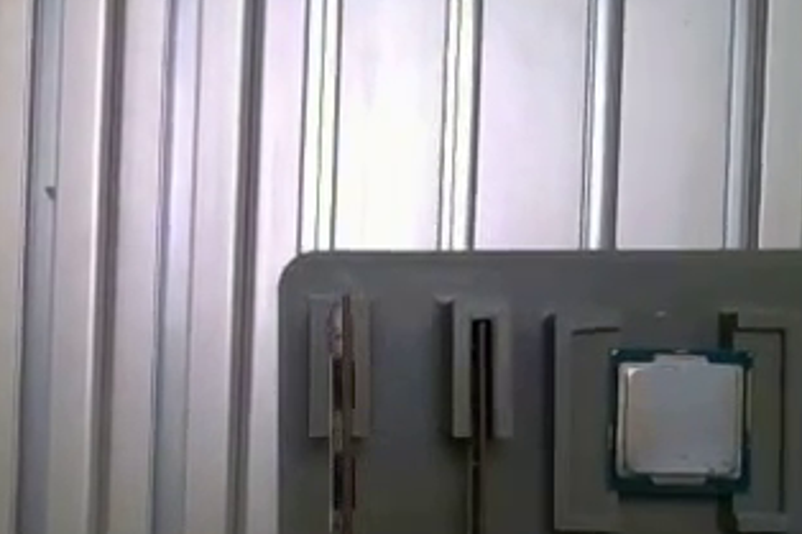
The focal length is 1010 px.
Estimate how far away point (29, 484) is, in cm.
28.7
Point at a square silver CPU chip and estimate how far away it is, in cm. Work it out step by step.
Location: (680, 399)
Opposite edges: (681, 351), (681, 491)
Apparent size = 491 − 351 = 140 px
True size ≈ 3.7 cm
Depth = focal length × true size / apparent size = 1010 × 3.7 / 140 = 26.7 cm
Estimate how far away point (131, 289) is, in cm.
28.5
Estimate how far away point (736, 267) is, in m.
0.270
